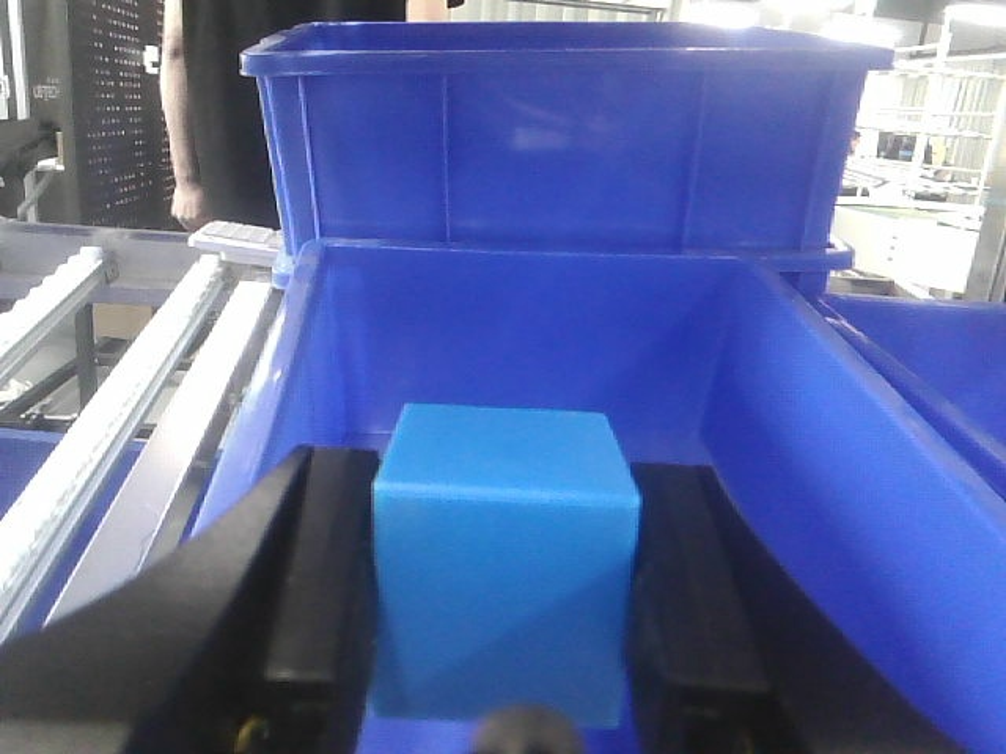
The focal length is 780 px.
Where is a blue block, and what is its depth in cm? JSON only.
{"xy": [506, 556], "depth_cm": 10.6}
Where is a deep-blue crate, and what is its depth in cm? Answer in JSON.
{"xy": [786, 473], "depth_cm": 52.1}
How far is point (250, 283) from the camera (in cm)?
90.3
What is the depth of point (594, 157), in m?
0.59
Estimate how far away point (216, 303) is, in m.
0.95
